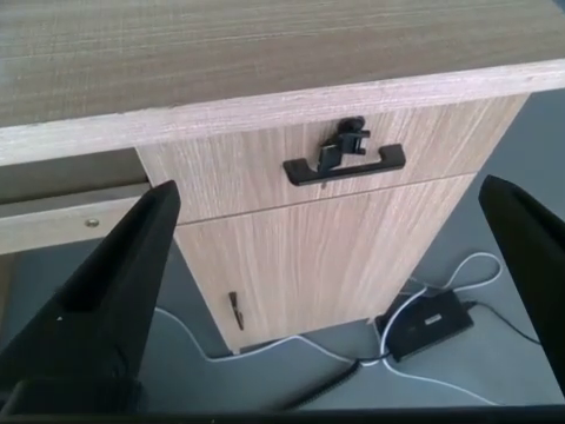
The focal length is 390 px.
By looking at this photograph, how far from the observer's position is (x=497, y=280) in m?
0.989

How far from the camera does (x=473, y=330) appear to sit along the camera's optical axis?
926mm

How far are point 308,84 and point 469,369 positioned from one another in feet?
2.857

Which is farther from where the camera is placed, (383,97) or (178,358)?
(178,358)

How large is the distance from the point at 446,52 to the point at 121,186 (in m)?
0.290

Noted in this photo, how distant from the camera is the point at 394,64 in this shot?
0.943 ft

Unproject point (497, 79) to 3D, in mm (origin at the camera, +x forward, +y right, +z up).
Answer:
(295, 170, 105)

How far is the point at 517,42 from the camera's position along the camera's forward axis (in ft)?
0.988

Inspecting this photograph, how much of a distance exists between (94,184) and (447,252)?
3.044 feet

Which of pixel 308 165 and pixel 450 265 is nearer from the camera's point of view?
pixel 308 165

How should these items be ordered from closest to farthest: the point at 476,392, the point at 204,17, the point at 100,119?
the point at 100,119, the point at 204,17, the point at 476,392

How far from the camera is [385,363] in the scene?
88.5 cm

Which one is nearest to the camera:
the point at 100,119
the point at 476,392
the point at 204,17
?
the point at 100,119

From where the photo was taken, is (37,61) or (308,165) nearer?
(37,61)

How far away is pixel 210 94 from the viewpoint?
10.35 inches

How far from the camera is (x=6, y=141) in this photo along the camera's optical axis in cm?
24.6

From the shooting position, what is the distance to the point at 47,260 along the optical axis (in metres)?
0.942

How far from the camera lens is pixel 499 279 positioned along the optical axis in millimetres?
991

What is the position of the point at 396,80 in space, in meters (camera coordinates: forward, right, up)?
(0.280, 0.084, 0.097)

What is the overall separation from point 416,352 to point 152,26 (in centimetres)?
85.7

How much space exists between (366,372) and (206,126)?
2.554 feet

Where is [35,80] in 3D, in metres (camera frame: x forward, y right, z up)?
(0.264, -0.165, 0.088)

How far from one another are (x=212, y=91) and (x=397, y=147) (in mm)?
185
